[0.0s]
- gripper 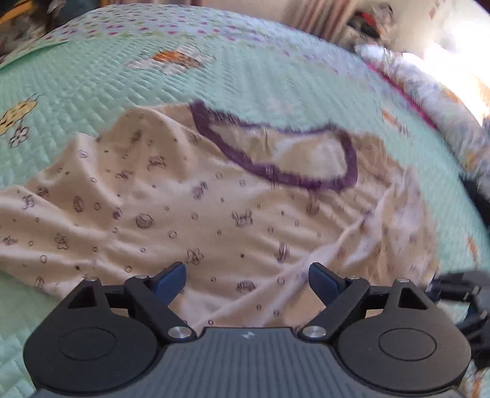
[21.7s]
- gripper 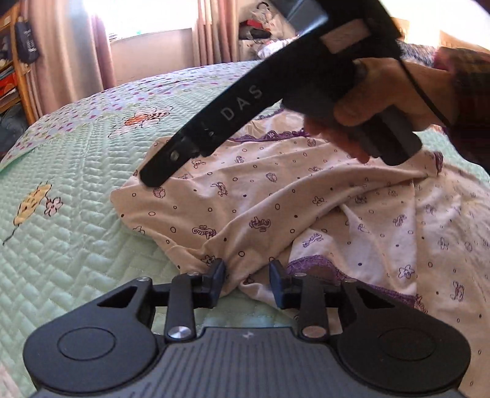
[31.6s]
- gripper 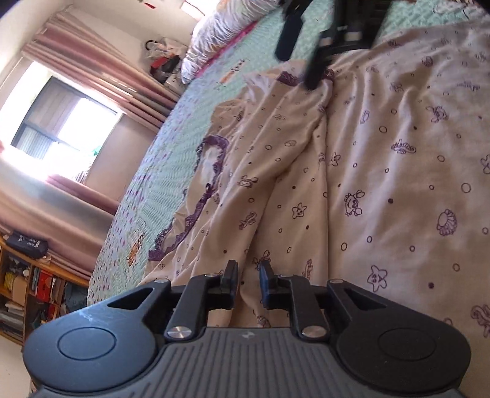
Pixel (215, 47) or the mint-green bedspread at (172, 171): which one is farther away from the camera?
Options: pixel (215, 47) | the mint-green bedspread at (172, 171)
pixel (215, 47)
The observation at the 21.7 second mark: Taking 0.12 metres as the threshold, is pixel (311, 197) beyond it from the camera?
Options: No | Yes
Yes
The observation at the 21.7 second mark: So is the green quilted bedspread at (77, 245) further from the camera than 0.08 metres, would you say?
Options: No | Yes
Yes
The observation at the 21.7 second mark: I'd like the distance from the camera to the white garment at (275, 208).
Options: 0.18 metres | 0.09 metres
0.18 metres
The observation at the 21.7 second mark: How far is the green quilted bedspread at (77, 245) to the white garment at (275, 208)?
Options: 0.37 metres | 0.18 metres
0.18 metres
